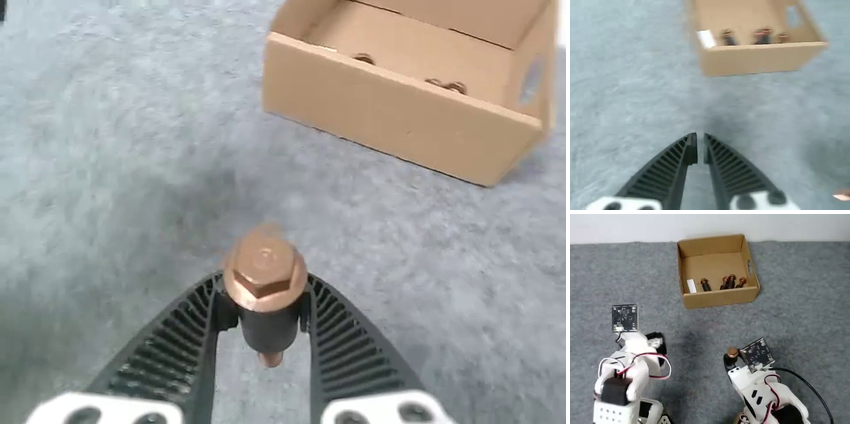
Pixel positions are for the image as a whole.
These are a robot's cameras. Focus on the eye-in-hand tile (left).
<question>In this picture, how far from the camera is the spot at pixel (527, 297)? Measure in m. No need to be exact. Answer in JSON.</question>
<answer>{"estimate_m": 0.26}</answer>
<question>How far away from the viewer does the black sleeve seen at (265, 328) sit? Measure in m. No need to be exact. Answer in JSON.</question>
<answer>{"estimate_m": 0.12}</answer>
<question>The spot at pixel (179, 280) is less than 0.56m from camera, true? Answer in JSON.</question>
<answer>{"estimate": true}</answer>
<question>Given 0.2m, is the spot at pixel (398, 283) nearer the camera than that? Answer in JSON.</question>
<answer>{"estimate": false}</answer>
